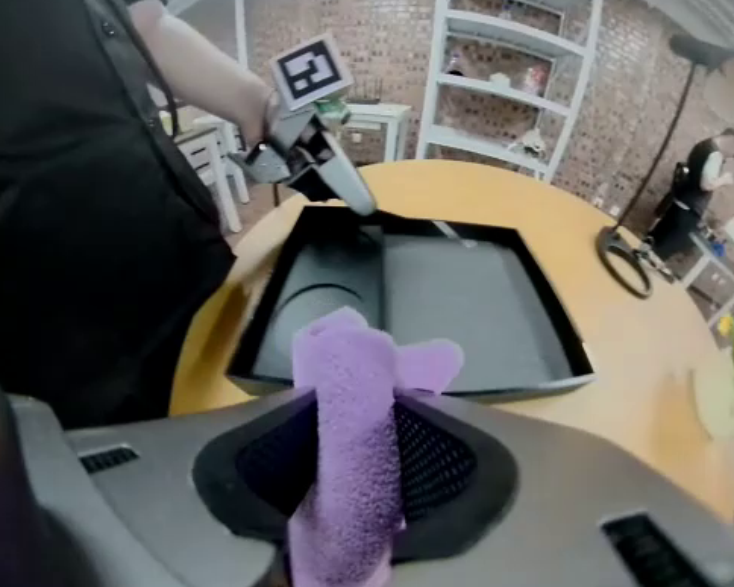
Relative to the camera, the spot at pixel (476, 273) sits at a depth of 259 millimetres.
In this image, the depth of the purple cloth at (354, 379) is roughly 100 millimetres.
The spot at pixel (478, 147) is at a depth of 1360 millimetres.
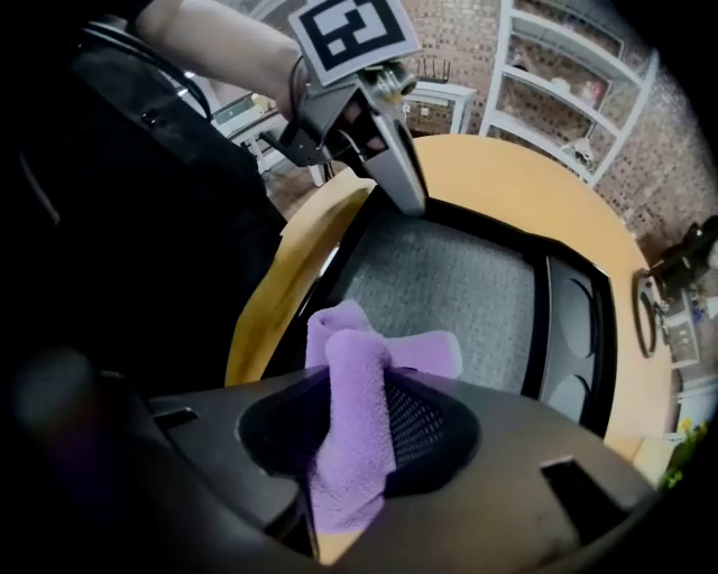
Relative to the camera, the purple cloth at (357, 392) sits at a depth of 83 millimetres.
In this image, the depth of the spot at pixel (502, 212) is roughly 179 millimetres.
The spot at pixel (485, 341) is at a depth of 130 millimetres.
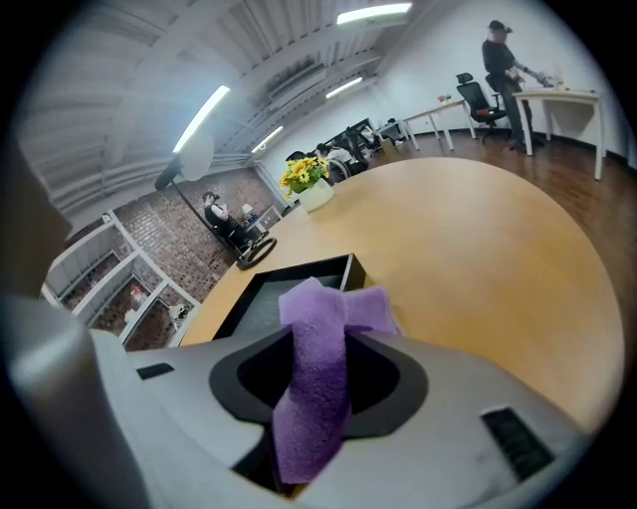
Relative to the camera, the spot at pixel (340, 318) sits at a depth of 97 millimetres.
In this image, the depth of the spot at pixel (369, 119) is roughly 3543 millimetres.
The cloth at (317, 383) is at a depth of 79 millimetres.
